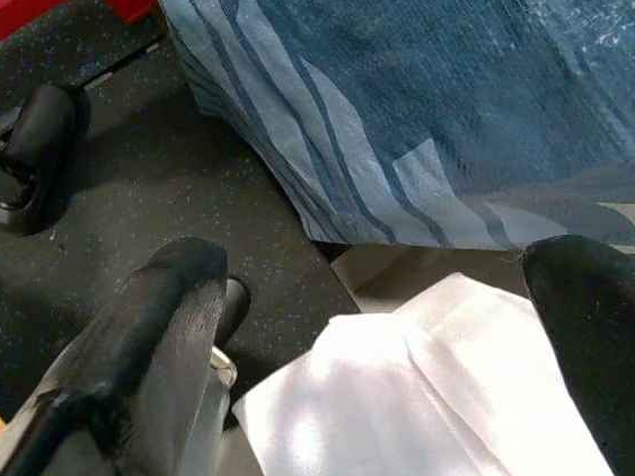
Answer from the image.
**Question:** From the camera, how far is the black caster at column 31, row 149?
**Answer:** About 55.7 centimetres

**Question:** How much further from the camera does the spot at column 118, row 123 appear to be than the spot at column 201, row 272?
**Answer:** About 53.0 centimetres

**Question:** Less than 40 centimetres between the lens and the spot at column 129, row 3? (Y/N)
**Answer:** N

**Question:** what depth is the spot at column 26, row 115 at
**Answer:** About 56.5 centimetres

